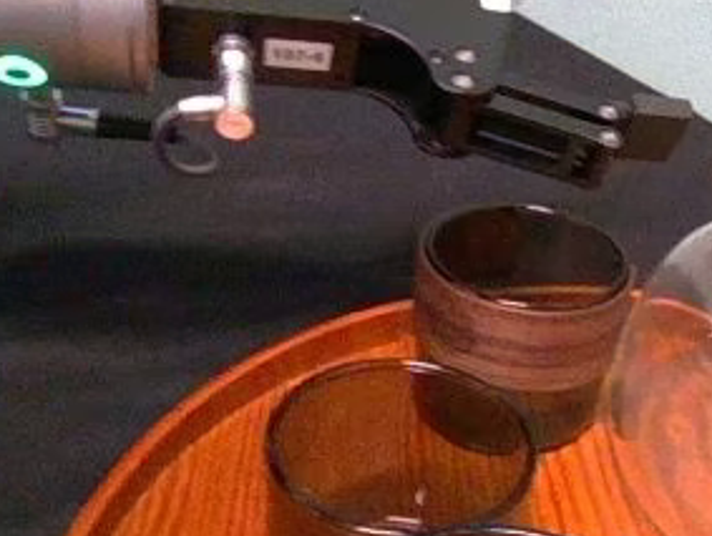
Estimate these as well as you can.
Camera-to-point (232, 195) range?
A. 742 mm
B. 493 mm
B. 493 mm
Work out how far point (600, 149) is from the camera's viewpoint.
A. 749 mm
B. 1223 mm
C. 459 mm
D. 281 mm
D. 281 mm
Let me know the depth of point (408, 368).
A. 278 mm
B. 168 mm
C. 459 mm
A. 278 mm
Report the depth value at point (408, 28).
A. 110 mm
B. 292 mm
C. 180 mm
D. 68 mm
B. 292 mm
